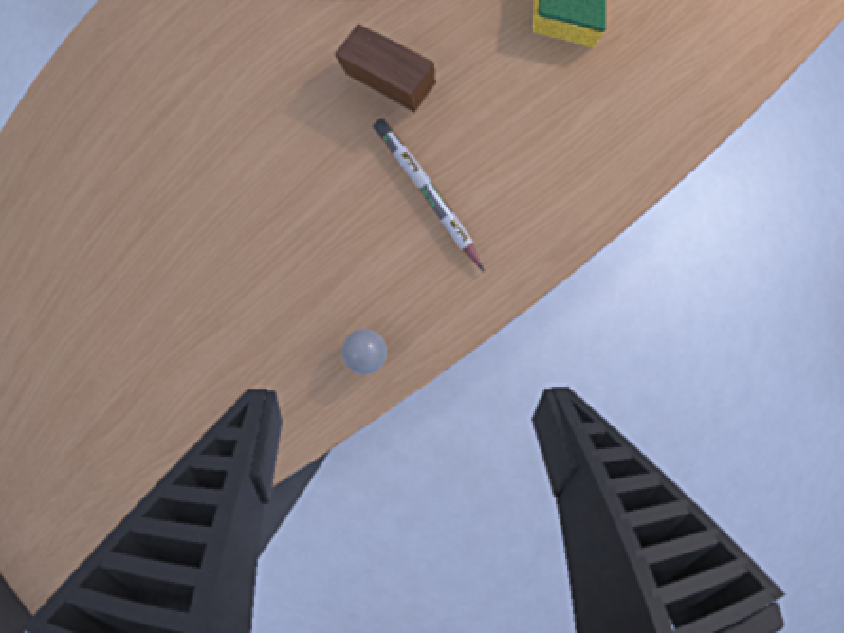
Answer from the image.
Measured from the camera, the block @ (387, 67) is 28.8 cm away.
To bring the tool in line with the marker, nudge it right.
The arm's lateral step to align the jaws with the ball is 1.1 cm to the left.
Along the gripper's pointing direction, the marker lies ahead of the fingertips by 25.1 cm.
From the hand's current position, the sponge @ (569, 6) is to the right.
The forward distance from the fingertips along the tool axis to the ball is 17.4 cm.
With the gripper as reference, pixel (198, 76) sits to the left.
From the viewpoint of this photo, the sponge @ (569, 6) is 25.8 cm away.
